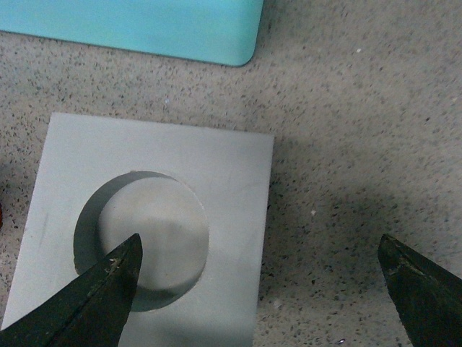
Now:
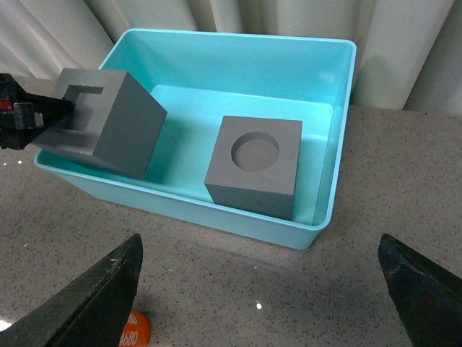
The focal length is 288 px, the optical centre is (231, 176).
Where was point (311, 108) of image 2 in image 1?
out of view
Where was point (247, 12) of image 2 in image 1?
out of view
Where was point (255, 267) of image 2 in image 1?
[165, 99]
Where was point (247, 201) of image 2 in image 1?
out of view
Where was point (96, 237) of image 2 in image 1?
out of view
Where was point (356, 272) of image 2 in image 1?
[325, 92]
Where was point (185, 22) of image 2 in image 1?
out of view
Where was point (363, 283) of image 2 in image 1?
[334, 108]
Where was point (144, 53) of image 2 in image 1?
out of view
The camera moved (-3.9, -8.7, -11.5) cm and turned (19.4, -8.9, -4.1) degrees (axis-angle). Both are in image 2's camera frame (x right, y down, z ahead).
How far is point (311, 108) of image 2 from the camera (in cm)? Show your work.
Match in image 1: out of view, so can't triangulate
Depth: about 41.9 cm
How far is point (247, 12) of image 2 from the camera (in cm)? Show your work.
Match in image 1: out of view, so can't triangulate
Depth: about 37.7 cm
